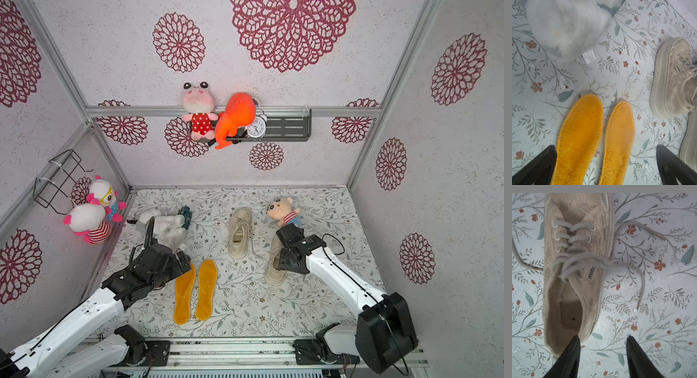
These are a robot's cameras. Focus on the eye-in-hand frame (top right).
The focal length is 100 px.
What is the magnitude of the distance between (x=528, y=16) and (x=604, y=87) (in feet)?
0.52

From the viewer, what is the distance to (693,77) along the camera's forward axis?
0.25 m

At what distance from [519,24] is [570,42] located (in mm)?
125

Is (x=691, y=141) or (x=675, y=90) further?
(x=691, y=141)

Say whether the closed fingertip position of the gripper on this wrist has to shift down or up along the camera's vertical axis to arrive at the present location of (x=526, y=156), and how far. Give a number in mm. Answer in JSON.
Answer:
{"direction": "down", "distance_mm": 45}

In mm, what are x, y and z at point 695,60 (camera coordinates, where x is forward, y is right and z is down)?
(389, 357, -116)

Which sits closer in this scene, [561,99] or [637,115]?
[561,99]

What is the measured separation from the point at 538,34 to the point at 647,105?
268mm

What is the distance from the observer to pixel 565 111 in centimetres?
19.7

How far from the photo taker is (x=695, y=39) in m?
0.41

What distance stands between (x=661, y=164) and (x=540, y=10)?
0.603ft

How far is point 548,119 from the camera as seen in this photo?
7.30 inches

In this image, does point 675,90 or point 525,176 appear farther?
point 675,90

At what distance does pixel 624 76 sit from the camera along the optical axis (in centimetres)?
25.6

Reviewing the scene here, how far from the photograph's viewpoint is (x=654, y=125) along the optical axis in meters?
0.28

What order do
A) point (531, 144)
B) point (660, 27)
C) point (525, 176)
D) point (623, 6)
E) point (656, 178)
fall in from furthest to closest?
point (660, 27) > point (623, 6) > point (656, 178) > point (531, 144) > point (525, 176)

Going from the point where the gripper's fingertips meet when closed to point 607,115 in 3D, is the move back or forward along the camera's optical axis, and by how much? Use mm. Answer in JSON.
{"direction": "forward", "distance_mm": 132}

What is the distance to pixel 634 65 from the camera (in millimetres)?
272

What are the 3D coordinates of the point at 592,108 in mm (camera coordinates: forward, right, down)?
(205, -24, 30)

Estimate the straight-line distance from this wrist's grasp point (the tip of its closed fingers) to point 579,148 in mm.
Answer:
109

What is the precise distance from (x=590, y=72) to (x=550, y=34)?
10.9 cm

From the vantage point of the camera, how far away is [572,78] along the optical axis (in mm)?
209

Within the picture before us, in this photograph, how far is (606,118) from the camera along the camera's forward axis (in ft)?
0.74

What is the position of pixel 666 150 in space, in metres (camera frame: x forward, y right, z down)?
(0.080, 0.049, 0.043)

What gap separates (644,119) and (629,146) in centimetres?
7.4

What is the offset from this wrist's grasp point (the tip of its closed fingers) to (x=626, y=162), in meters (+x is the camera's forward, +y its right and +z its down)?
(0.127, 0.043, 0.091)

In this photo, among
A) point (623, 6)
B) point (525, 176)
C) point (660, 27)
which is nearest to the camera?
point (525, 176)
